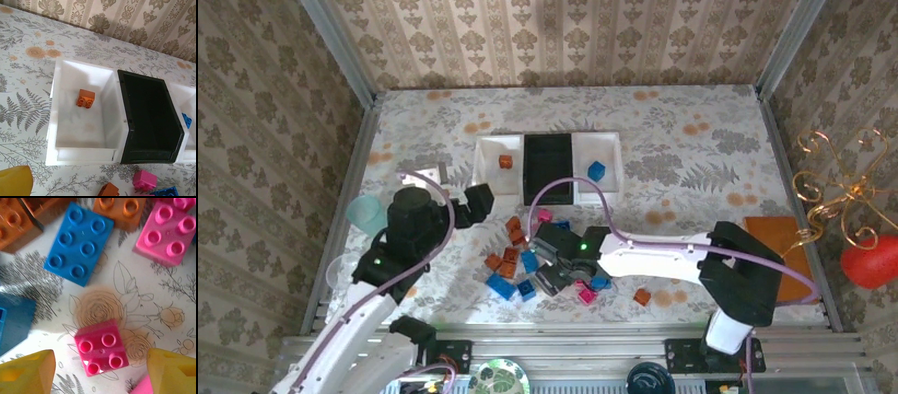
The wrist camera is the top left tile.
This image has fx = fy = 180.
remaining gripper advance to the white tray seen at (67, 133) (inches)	8
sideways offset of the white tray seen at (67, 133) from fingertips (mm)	93 left
